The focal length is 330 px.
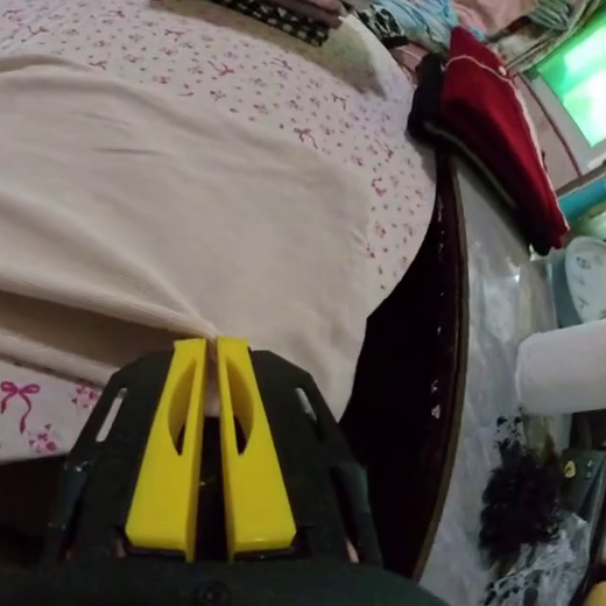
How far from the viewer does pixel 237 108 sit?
15.95 inches

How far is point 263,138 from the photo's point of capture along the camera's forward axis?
0.407 m

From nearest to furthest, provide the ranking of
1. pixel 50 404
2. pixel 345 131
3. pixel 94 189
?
pixel 50 404, pixel 94 189, pixel 345 131

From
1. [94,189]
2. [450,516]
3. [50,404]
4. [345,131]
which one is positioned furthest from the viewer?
[345,131]

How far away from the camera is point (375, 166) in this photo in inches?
20.35

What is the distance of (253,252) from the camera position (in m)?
0.330

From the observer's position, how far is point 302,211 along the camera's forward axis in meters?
0.384

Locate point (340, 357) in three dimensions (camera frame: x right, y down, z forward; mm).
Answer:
(40, 55, 340)

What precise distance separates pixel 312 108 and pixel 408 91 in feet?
1.443

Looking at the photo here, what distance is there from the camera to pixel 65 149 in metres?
0.261

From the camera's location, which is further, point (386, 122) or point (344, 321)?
point (386, 122)

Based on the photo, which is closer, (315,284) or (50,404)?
(50,404)

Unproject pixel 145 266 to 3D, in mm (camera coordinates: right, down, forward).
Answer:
(-134, -35, 260)

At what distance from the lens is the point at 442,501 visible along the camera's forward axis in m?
0.341

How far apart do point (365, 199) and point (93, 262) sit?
36.6 cm

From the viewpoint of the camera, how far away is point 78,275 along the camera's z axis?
229 millimetres

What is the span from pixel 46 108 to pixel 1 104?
0.188 ft

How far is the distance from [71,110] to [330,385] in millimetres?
420

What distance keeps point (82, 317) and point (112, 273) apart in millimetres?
46

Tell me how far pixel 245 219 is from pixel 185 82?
0.787ft

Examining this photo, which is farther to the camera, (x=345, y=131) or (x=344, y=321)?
(x=345, y=131)

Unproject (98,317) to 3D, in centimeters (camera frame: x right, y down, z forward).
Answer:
(-16.4, 0.9, 22.9)

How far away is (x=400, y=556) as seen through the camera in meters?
0.330
